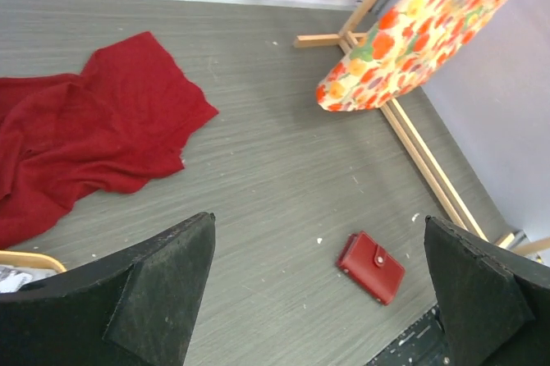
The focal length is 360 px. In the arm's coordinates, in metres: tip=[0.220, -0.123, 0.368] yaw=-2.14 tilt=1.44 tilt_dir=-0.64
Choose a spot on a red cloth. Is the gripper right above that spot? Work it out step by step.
Red cloth: at (81, 134)
Going straight down, the gripper lands at: (172, 326)
Offset right in the picture ≈ -0.158 m
Offset up in the picture ≈ 0.209 m
Picture right, in the arm's axes = (cos(yaw), sin(yaw)) = (cos(-2.14), sin(-2.14)) = (-0.539, -0.842)
Picture up, in the arm's axes = (-sin(yaw), cos(yaw)) = (0.842, -0.539)
Move = offset right · picture right + offset up · picture up = -0.158 · (-0.539, -0.842) + 0.209 · (0.842, -0.539) = (0.261, 0.020) m
New position = tip + move = (0.220, -0.123) + (0.261, 0.020) = (0.481, -0.103) m
Distance to move = √(0.261² + 0.020²) = 0.262 m
Lined up (within 0.02 m)? 0.262 ≥ 0.02, so no
